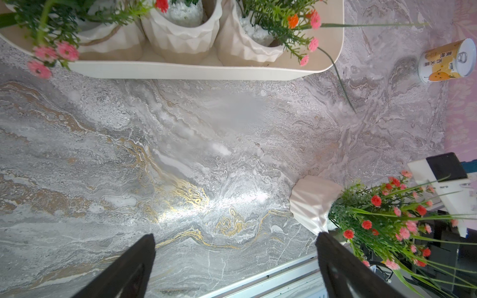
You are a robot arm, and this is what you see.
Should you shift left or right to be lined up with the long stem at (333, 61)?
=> Right, I think.
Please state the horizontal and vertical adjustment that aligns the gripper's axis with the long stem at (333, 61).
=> The gripper should go 133 mm to the right and 82 mm up.
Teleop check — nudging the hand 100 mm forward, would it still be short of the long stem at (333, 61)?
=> Yes
